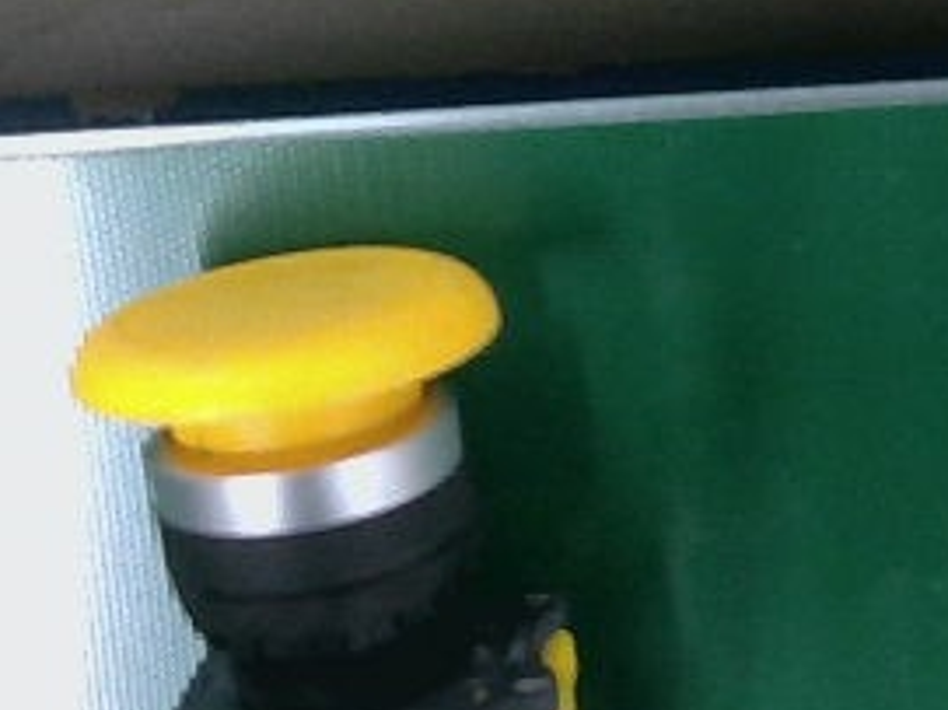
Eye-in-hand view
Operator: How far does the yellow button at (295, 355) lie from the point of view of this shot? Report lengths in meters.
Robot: 0.145 meters or so.
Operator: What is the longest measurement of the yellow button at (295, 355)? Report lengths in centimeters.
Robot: Probably 4.0 centimeters.
